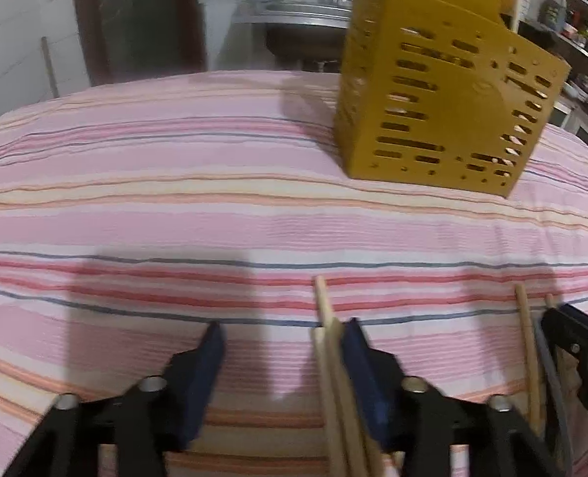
depth of pixel <58, 255>
a: 13.6cm
b: 8.9cm
a
what depth is pixel <318, 9> at
a: 45.5cm
b: 88.6cm
c: 172.2cm
b
How far away does pixel <444, 69> sit from the point where this was shot?
a: 32.5cm
b: 21.2cm
c: 13.8cm
d: 50.0cm
c
